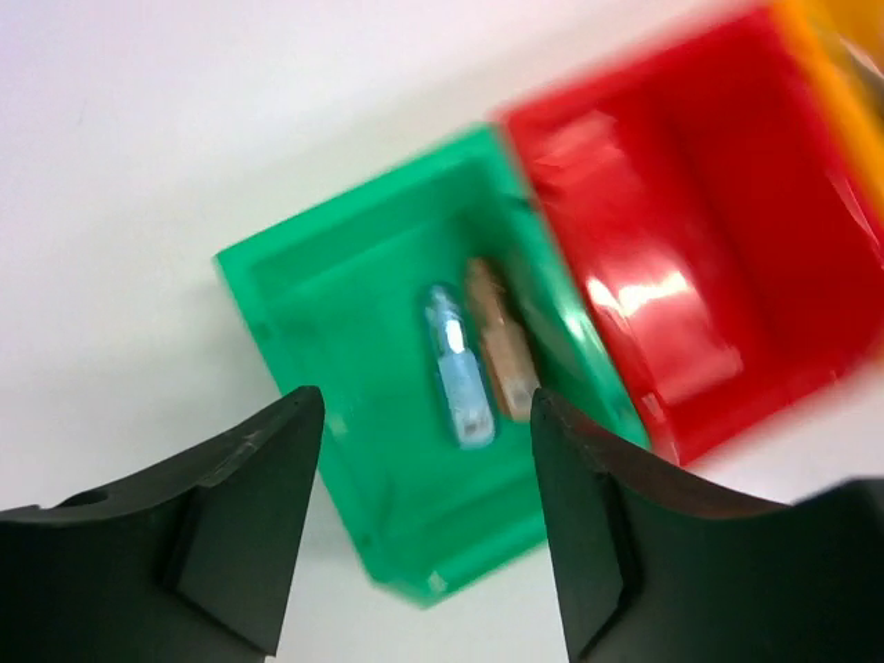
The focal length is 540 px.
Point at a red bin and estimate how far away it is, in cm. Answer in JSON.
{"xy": [710, 220], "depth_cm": 27.9}
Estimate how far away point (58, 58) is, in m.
0.282
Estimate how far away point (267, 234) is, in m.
0.215
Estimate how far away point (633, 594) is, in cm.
7.0
